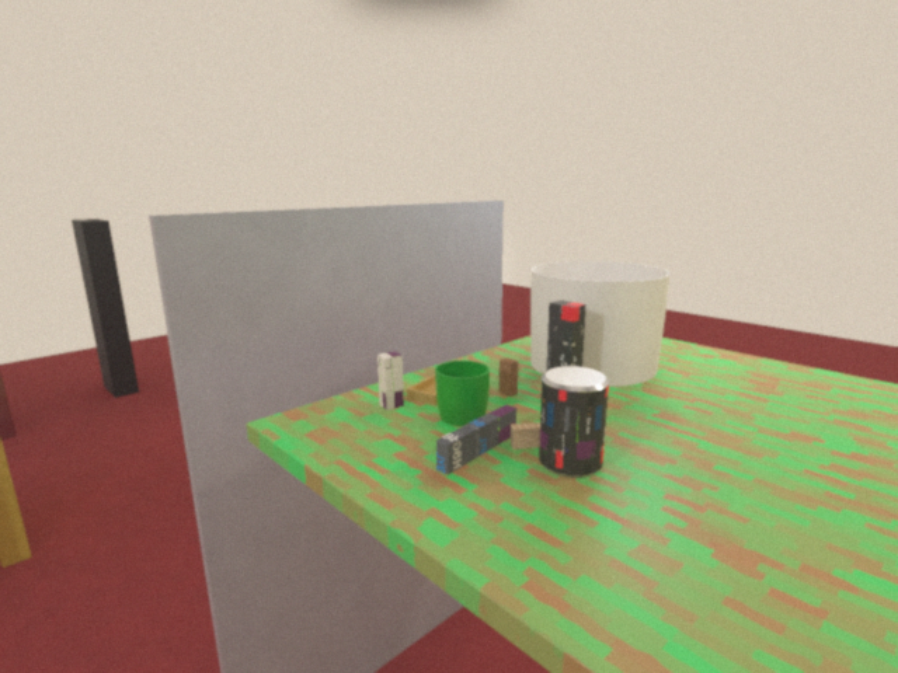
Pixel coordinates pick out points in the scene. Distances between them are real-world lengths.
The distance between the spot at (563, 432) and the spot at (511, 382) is 24.6 cm.
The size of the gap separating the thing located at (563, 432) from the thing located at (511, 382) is 17.6 cm.
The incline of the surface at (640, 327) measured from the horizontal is 89 degrees.
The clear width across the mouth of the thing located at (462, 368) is 7.1 cm.
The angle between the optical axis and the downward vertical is 74 degrees.
